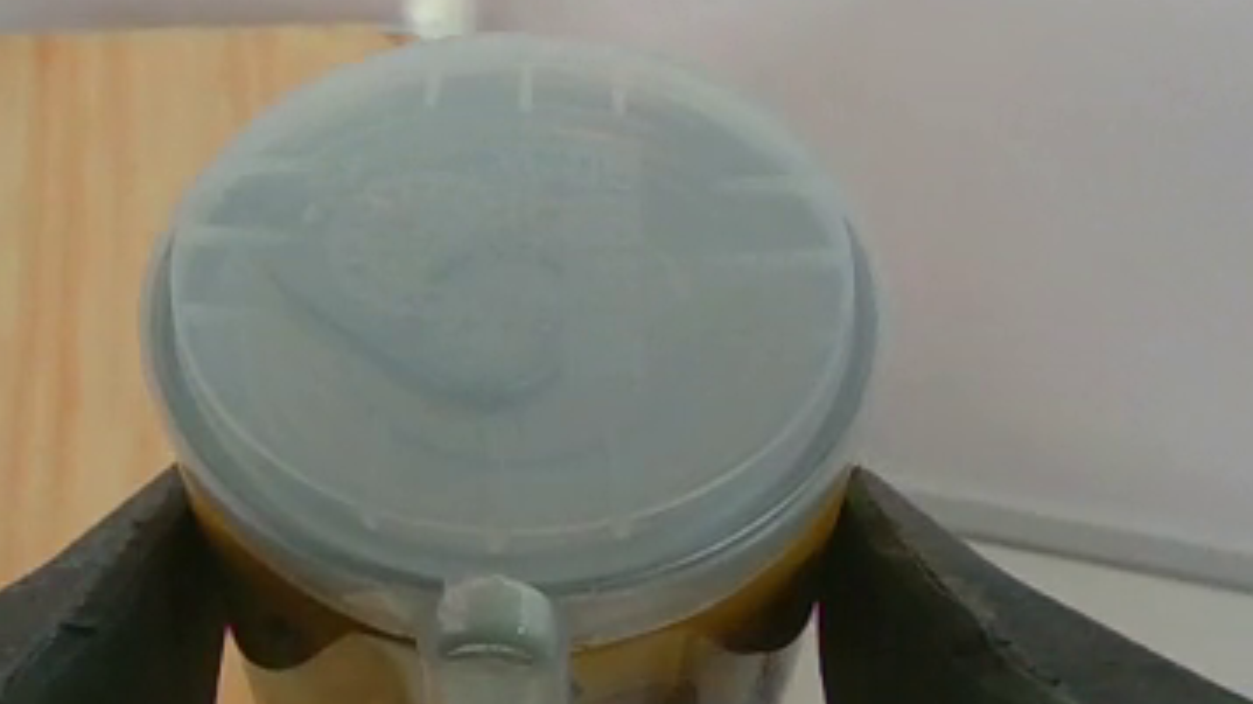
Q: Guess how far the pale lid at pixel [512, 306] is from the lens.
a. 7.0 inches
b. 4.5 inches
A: b. 4.5 inches
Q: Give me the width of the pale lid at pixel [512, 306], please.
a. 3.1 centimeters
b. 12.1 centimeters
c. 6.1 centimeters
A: c. 6.1 centimeters
